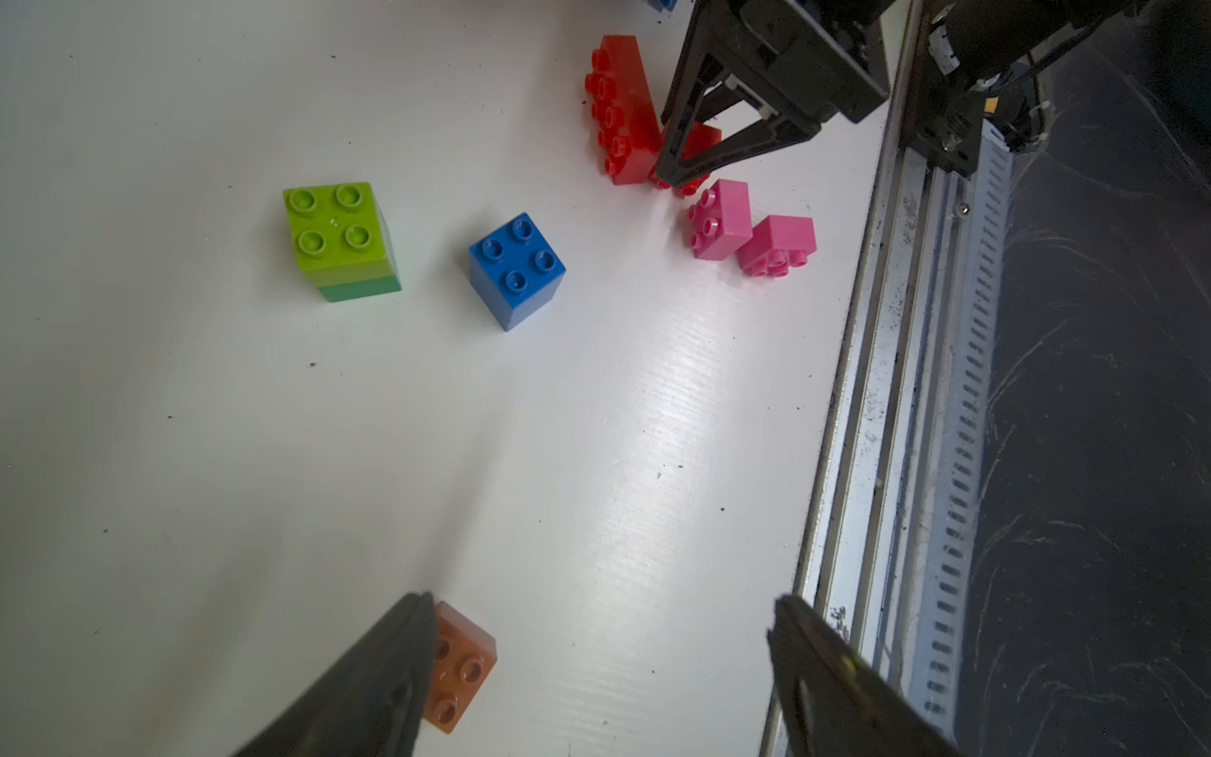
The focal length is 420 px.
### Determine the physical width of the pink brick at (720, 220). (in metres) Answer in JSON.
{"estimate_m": 0.036}

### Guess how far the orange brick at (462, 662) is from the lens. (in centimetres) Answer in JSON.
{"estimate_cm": 16.9}

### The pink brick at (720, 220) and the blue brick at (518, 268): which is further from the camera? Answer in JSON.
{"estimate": "pink brick"}

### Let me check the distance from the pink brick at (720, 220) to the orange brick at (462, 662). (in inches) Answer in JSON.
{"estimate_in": 9.2}

